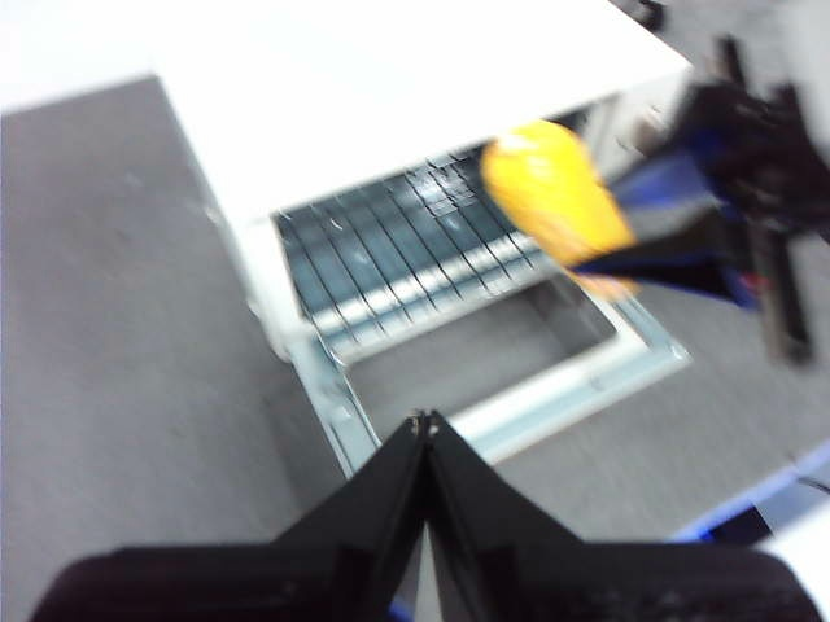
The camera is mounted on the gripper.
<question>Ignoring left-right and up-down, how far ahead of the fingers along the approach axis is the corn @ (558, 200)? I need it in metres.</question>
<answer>0.256 metres</answer>
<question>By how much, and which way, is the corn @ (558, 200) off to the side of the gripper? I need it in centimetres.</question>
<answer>right by 8.1 centimetres</answer>
